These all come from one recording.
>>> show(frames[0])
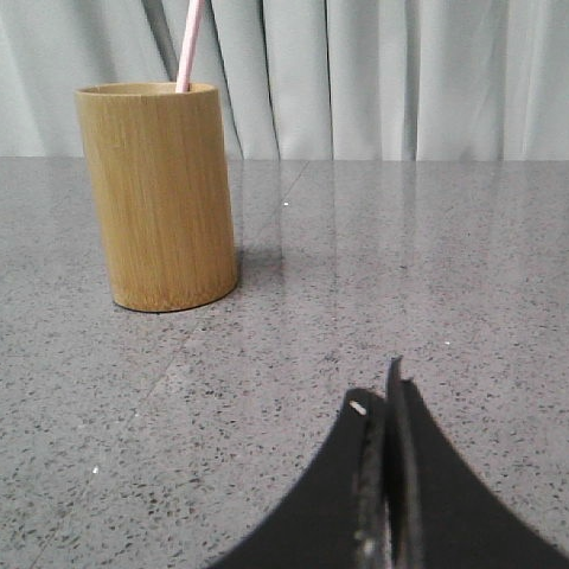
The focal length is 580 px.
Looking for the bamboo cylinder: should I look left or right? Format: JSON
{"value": "left"}
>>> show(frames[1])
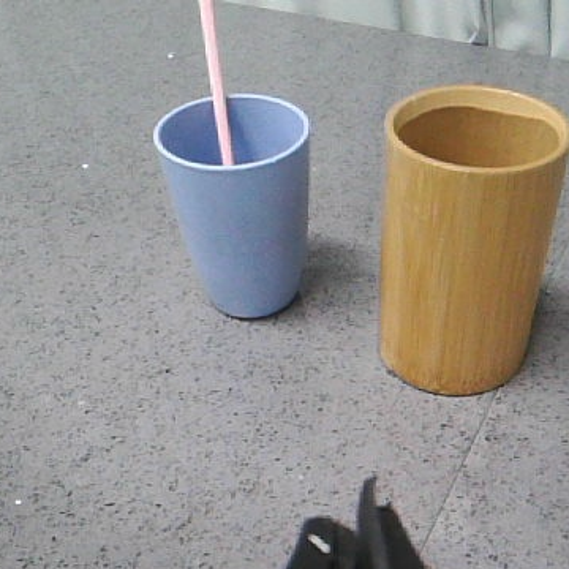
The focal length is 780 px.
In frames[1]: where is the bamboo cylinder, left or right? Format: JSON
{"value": "right"}
